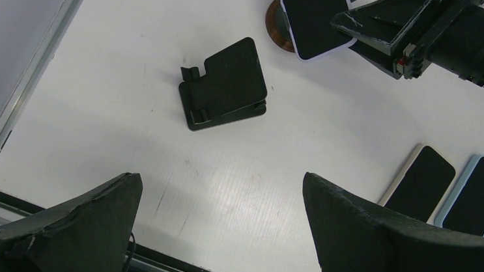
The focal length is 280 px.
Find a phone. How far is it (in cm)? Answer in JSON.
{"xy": [419, 186], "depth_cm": 42.7}
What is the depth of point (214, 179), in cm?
39.0
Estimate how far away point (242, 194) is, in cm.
39.4
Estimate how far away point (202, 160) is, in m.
0.390
